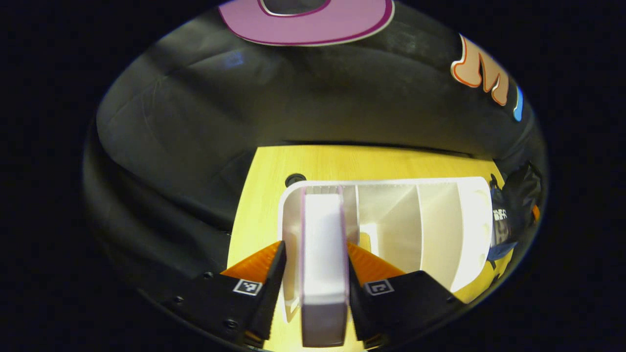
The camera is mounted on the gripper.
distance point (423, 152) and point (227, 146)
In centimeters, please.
My estimate is 60.3 cm.
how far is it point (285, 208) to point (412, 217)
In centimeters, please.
Roughly 16.8 cm.
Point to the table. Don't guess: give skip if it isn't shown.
(263, 195)
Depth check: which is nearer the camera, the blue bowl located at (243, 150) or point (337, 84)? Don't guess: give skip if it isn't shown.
skip
